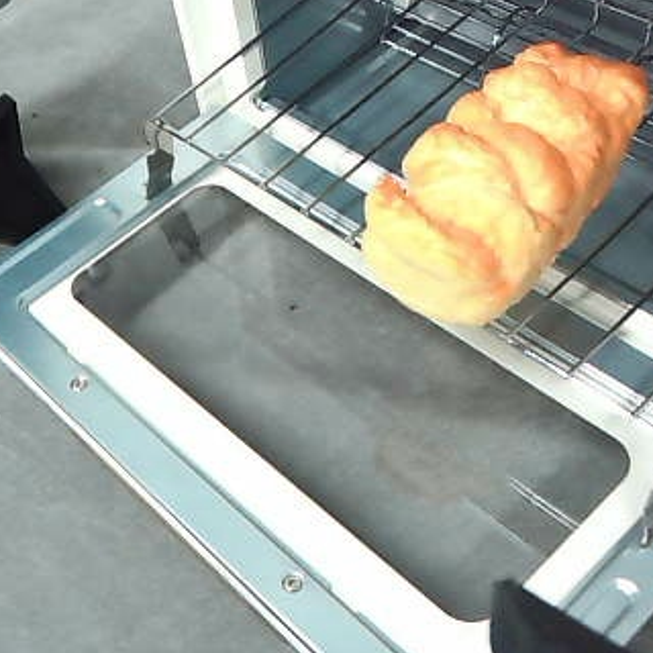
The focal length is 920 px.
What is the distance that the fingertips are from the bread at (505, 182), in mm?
Distance is 202 millimeters.

